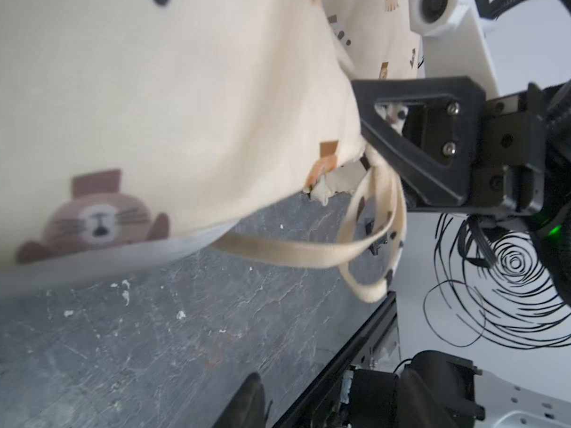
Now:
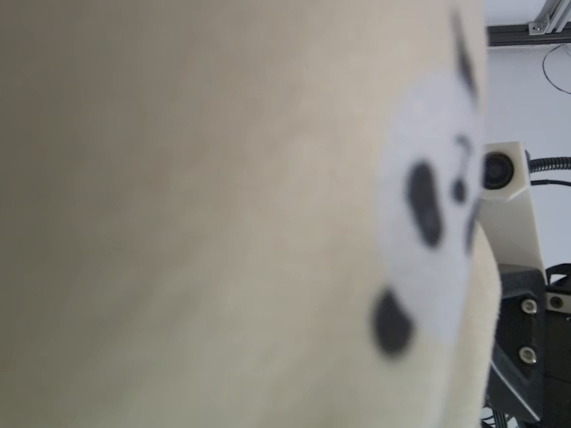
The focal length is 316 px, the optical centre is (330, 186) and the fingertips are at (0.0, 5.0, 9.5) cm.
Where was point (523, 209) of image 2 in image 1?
[469, 33]
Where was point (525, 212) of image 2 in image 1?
[471, 35]
